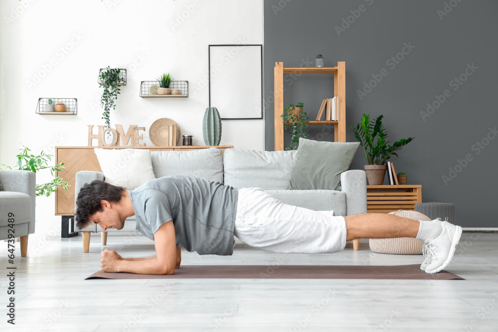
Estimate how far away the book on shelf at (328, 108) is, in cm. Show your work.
Edges: (328, 98), (328, 120)
Actual size: about 24.2 cm
Size in pixels = 120 - 98 = 22 px
Focal length: about 430 px
Distance from the camera = focal length * actual size / size in pixels = 430 * 24.2 / 22 = 473.0 cm
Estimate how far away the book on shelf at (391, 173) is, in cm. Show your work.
Edges: (388, 161), (392, 184)
Actual size: about 24.5 cm
Size in pixels = sqrt((392 - 388)^2 + (184 - 161)^2) = 23 px
Distance from the camera = focal length * actual size / size in pixels = 430 * 24.5 / 23 = 458.0 cm
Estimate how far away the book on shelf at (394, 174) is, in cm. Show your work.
Edges: (391, 161), (396, 185)
Actual size: about 24.1 cm
Size in pixels = sqrt((396 - 391)^2 + (185 - 161)^2) = 25 px
Distance from the camera = focal length * actual size / size in pixels = 430 * 24.1 / 25 = 414.5 cm
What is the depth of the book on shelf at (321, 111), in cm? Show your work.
Edges: (326, 99), (317, 121)
Actual size: about 25.4 cm
Size in pixels = sqrt((326 - 317)^2 + (121 - 99)^2) = 24 px
Distance from the camera = focal length * actual size / size in pixels = 430 * 25.4 / 24 = 455.1 cm
